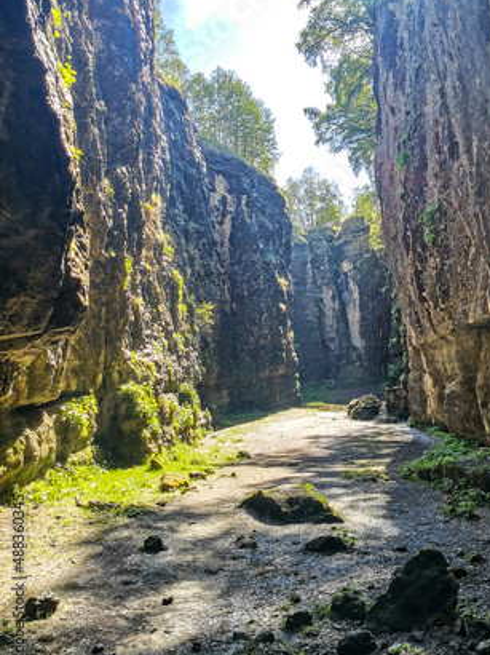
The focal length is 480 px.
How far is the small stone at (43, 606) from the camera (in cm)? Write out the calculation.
Edges: (24, 610), (58, 604)
Real size ≈ 30.7 cm
Size in the image = √((58 - 24)² + (610 - 604)²) = 35 px
Depth = focal length × real size / size in the image = 480 × 30.7 / 35 = 421.0 cm
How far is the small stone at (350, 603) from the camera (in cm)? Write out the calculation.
Edges: (329, 605), (366, 605)
Real size ≈ 31.2 cm
Size in the image = 366 - 329 = 37 px
Depth = focal length × real size / size in the image = 480 × 31.2 / 37 = 404.8 cm
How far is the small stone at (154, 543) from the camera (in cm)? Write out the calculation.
Edges: (141, 549), (165, 549)
Real size ≈ 31.6 cm
Size in the image = 165 - 141 = 24 px
Depth = focal length × real size / size in the image = 480 × 31.6 / 24 = 632.0 cm
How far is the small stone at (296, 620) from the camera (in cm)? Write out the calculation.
Edges: (283, 627), (312, 615)
Real size ≈ 25.3 cm
Size in the image = √((312 - 283)² + (627 - 615)²) = 31 px
Depth = focal length × real size / size in the image = 480 × 25.3 / 31 = 391.7 cm
